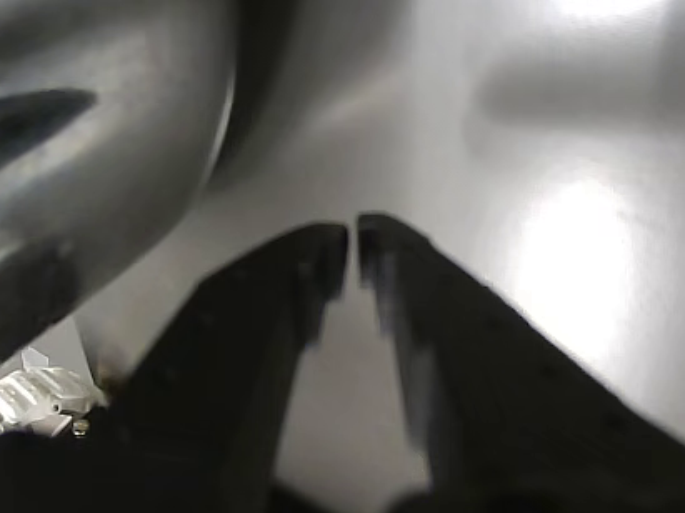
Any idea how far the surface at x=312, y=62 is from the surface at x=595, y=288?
About 7.9 centimeters
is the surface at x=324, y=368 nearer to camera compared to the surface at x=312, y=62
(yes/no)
No
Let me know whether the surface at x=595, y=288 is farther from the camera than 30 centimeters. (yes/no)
No
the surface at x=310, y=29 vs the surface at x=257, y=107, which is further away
The surface at x=257, y=107
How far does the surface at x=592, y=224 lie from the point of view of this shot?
About 13.5 centimeters
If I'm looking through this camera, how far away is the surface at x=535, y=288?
About 15.2 centimeters
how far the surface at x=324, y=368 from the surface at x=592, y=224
About 10.7 centimeters
